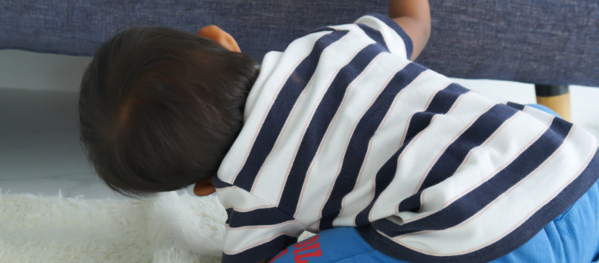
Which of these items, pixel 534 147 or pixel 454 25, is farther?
pixel 454 25

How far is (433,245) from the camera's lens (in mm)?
501

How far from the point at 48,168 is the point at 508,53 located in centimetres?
85

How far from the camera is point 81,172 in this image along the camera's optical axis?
40.7 inches

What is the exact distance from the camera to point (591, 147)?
1.73ft

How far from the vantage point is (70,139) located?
1.24 meters

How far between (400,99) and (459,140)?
2.8 inches

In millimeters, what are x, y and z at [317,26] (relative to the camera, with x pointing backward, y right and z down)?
(-905, 28, -168)

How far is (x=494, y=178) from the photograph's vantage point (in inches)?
19.6

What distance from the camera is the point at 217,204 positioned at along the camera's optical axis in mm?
871

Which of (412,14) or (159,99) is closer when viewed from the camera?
(159,99)

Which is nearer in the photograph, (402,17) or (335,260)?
(335,260)

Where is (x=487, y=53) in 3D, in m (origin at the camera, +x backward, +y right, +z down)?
(-0.96, 0.31, -0.13)

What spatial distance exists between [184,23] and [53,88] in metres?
1.02

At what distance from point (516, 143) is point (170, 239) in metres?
0.42

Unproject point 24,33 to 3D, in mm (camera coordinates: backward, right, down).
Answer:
(-820, -416, -148)

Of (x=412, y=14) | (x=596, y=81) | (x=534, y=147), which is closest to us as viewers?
(x=534, y=147)

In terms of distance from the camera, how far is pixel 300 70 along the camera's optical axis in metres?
0.58

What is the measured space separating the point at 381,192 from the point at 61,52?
578mm

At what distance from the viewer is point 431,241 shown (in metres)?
0.50

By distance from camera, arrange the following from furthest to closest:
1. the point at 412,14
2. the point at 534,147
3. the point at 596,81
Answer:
the point at 596,81
the point at 412,14
the point at 534,147

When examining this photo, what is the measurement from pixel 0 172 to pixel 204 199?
0.41 meters

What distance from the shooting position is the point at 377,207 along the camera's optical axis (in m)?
0.51
